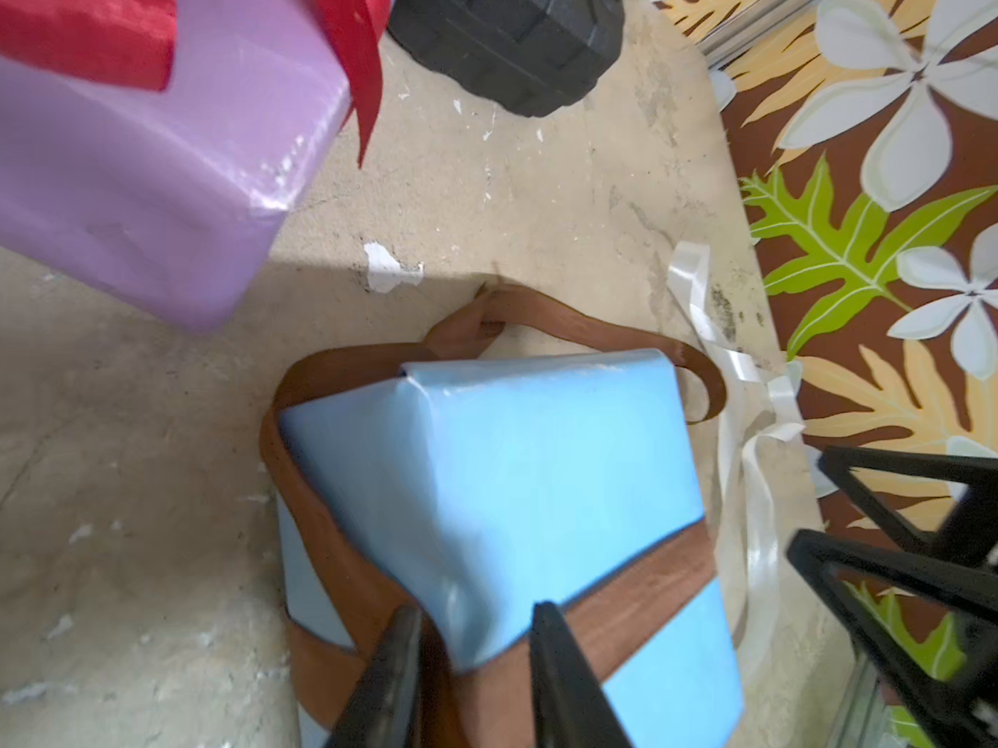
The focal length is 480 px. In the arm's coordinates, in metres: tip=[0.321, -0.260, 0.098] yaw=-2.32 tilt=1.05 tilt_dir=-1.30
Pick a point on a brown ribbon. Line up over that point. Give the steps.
Brown ribbon: at (478, 715)
Where the gripper would land: (461, 627)
Error right in the picture ~ 0.004 m
Error up in the picture ~ -0.015 m
Picture right, in the arm's axes = (cos(yaw), sin(yaw)) = (cos(-2.32), sin(-2.32)) = (-0.681, -0.732)
Picture up, in the arm's axes = (-sin(yaw), cos(yaw)) = (0.732, -0.681)
Move = error right * picture right + error up * picture up = 0.004 * (-0.681, -0.732) + (-0.015) * (0.732, -0.681) = (-0.014, 0.007) m
New position = tip + move = (0.321, -0.260) + (-0.014, 0.007) = (0.307, -0.253) m
Distance to move = sqrt((-0.014)**2 + 0.007**2) = 0.016 m
Already lined up (within 0.02 m)? 0.016 < 0.02, so yes
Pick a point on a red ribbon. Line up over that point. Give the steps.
Red ribbon: at (75, 1)
Where the gripper would land: (461, 627)
Error right in the picture ~ -0.083 m
Error up in the picture ~ 0.074 m
Picture right, in the arm's axes = (cos(yaw), sin(yaw)) = (cos(-2.32), sin(-2.32)) = (-0.681, -0.732)
Picture up, in the arm's axes = (-sin(yaw), cos(yaw)) = (0.732, -0.681)
Move = error right * picture right + error up * picture up = -0.083 * (-0.681, -0.732) + 0.074 * (0.732, -0.681) = (0.111, 0.010) m
New position = tip + move = (0.321, -0.260) + (0.111, 0.010) = (0.432, -0.250) m
Distance to move = sqrt(0.111**2 + 0.010**2) = 0.111 m
Already lined up (within 0.02 m)? 0.111 >= 0.02, so no
